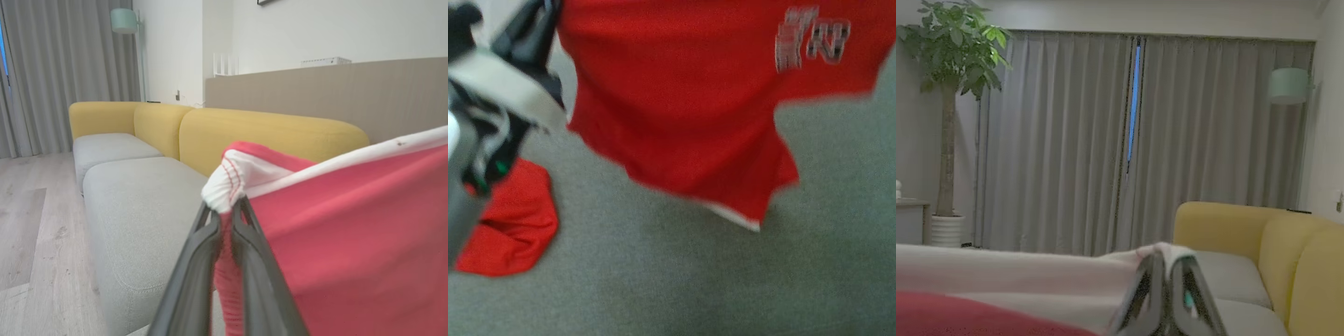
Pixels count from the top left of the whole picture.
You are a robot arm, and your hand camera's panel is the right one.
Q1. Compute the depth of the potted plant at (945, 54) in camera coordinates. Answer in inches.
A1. About 129 inches.

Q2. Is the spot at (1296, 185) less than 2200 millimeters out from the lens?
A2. Nope.

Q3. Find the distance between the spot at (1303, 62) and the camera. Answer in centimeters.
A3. That's 349 centimeters.

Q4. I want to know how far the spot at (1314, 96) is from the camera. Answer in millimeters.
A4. The spot at (1314, 96) sits about 3198 millimeters away.

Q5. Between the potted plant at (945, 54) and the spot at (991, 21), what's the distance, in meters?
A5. Roughly 0.99 meters.

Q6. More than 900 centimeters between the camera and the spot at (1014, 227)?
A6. Nope.

